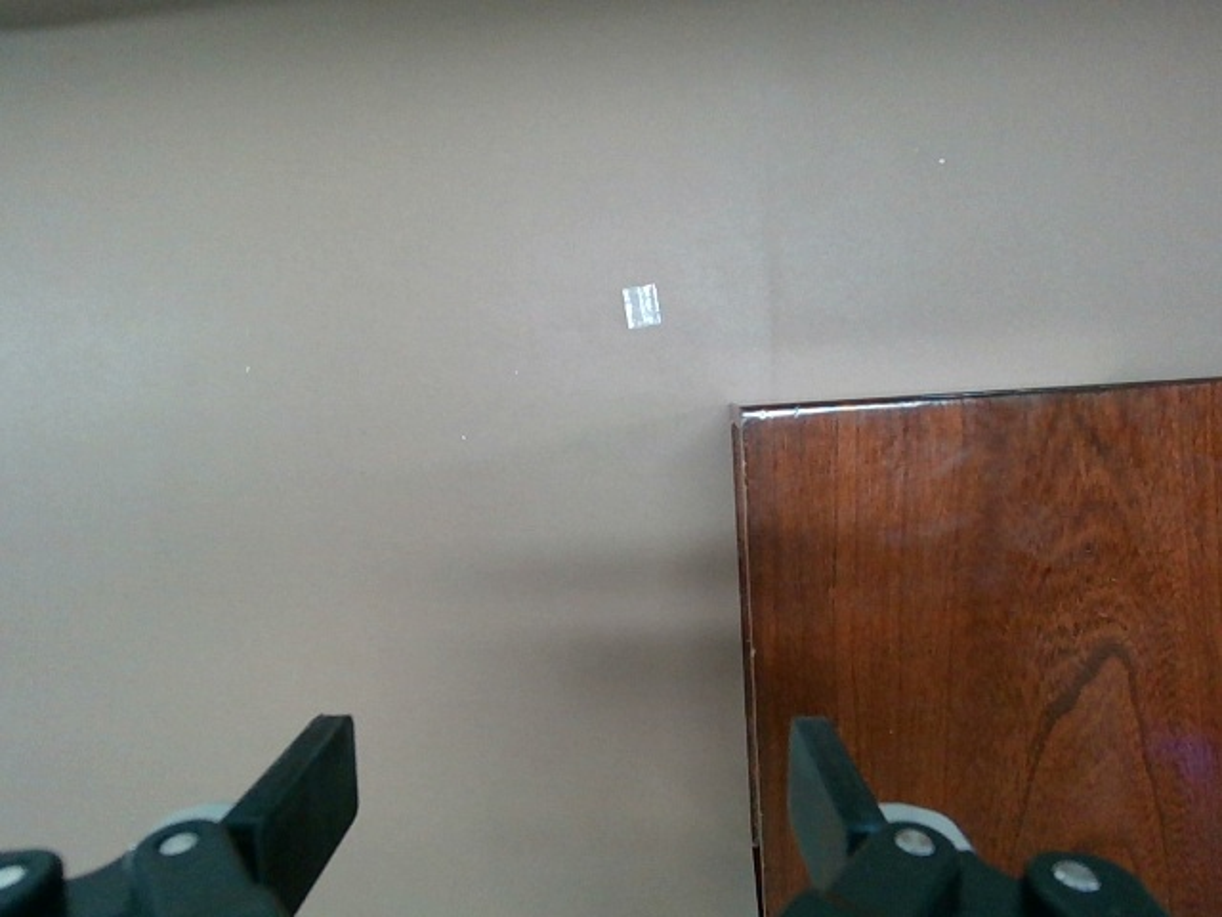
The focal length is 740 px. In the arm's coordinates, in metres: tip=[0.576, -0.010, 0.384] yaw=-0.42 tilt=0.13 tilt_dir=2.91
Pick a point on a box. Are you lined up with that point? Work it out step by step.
Box: at (984, 631)
Where the gripper would land: (671, 491)
Error right in the image ≈ 0.152 m
Error up in the image ≈ -0.033 m
Image right, in the arm's axes = (cos(yaw), sin(yaw)) = (cos(-0.42), sin(-0.42)) = (0.913, -0.408)
Image up, in the arm's axes = (-sin(yaw), cos(yaw)) = (0.408, 0.913)
Move = error right × image right + error up × image up = 0.152 × (0.913, -0.408) + (-0.033) × (0.408, 0.913) = (0.125, -0.092) m
Target = tip + move = (0.576, -0.010) + (0.125, -0.092) = (0.701, -0.102) m
Length of the move = √(0.125² + (-0.092)²) = 0.155 m
Lined up (within 0.02 m)? 0.155 ≥ 0.02, so no
